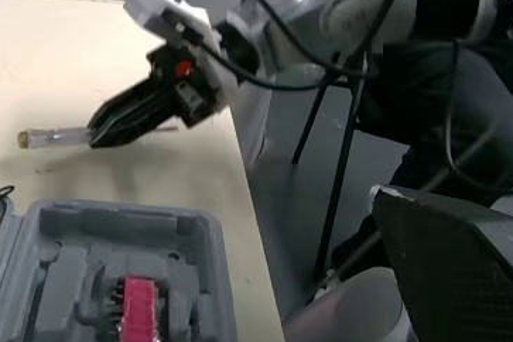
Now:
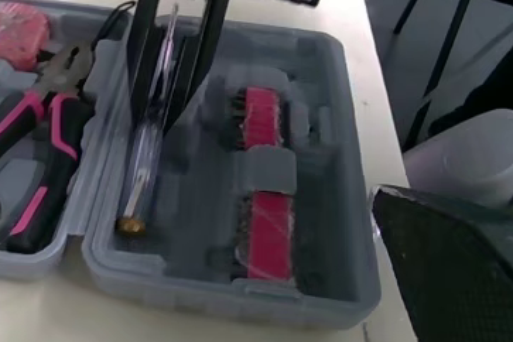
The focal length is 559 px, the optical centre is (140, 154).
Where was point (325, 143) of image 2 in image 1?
[204, 337]
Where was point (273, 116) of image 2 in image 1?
[151, 311]
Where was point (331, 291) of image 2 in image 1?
out of view
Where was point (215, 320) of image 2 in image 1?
out of view
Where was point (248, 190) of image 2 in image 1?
out of view
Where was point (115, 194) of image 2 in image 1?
out of view
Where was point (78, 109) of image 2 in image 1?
out of view
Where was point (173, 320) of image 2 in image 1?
out of view
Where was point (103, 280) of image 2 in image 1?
out of view
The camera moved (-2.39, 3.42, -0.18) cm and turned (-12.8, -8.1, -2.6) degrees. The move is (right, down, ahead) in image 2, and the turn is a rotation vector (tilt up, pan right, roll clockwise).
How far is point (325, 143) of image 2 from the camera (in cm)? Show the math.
Same point in image 1: (204, 337)
Lens distortion: small
With the camera's turn undone = (204, 337) rotated by (12.8, 8.1, 2.6) degrees = (276, 213)
Parallax in y = 213 - 143 = 70 px
Pixels from centre = 213 - 154 = 59 px
Depth = (focal length * move down - pixels from centre * move ahead) / parallax = (559 * 3.42 - 59 * (-0.18)) / 70 = (1911.78 - (-10.62)) / 70 = 1922.4 / 70 = 27.5 cm
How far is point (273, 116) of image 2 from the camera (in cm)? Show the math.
Same point in image 1: (151, 311)
Lens distortion: small
With the camera's turn undone = (151, 311) rotated by (12.8, 8.1, 2.6) degrees = (225, 185)
Parallax in y = 185 - 116 = 69 px
Pixels from centre = 185 - 154 = 31 px
Depth = (focal length * move down - pixels from centre * move ahead) / parallax = (559 * 3.42 - 31 * (-0.18)) / 69 = (1911.78 - (-5.58)) / 69 = 1917.36 / 69 = 27.8 cm
